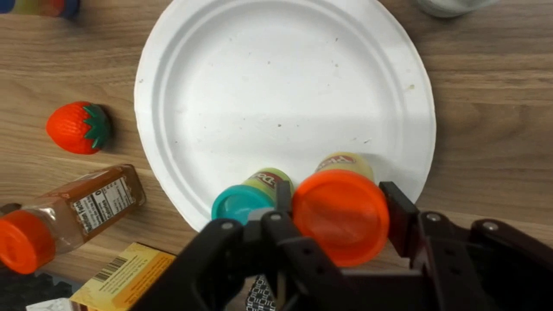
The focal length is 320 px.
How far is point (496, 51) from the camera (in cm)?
18.3
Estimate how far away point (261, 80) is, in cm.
23.1
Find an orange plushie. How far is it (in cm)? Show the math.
Position in the image: (75, 128)
Opposite edges: (65, 105), (95, 152)
Span in pixels = sqrt((95 - 65)^2 + (152 - 105)^2) = 56 px
Actual span: about 4.4 cm
Distance from the camera = focal length * actual span / span in pixels = 320 * 4.4 / 56 = 25.1 cm
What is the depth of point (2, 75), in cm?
31.5
